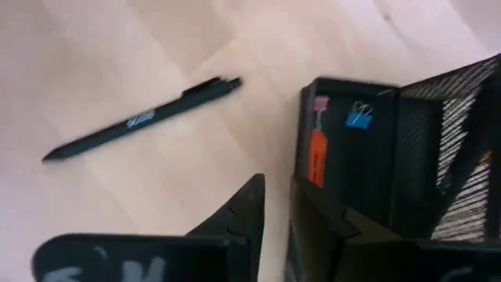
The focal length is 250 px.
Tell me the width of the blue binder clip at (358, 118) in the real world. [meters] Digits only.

0.016

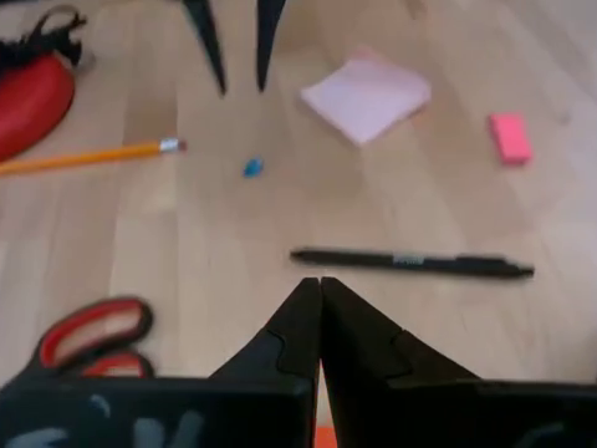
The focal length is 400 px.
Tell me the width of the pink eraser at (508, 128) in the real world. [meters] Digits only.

0.022

